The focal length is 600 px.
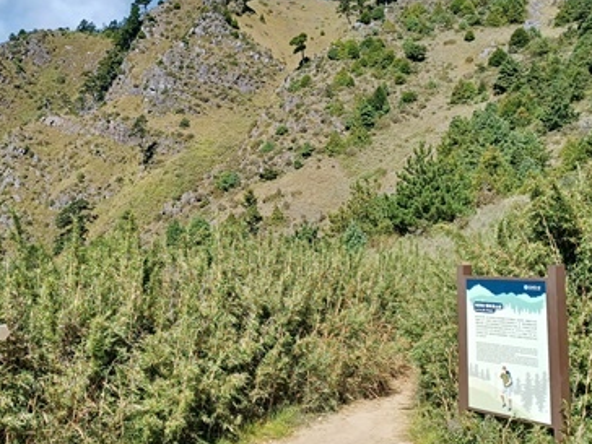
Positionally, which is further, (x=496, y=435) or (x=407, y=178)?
(x=407, y=178)

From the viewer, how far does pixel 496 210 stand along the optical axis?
20176 mm

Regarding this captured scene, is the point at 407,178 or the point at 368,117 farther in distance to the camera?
the point at 368,117

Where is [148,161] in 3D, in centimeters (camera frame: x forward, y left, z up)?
(5247, 1309, 536)

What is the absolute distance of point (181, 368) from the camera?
5274mm

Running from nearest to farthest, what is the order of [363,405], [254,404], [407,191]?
[254,404], [363,405], [407,191]

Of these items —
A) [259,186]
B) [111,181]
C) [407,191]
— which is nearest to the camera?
[407,191]

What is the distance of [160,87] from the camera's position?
59.7 metres

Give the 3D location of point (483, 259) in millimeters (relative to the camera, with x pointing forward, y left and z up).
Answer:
(5604, -1718, -338)

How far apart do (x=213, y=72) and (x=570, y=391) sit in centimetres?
5987

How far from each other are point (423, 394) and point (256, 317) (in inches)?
80.7

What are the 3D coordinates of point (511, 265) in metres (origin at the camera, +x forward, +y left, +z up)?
(5.41, -1.90, -0.38)

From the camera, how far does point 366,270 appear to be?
9.25 metres

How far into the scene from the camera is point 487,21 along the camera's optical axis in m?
47.4

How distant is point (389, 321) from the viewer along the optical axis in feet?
29.9

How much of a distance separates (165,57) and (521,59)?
36.5 meters

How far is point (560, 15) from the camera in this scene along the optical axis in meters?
43.7

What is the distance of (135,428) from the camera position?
5.14m

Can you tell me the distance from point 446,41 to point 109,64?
4452 centimetres

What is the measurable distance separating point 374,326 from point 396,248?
433cm

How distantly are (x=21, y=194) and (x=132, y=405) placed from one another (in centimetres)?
5454

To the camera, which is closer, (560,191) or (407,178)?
(560,191)

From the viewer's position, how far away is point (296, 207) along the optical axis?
1357 inches
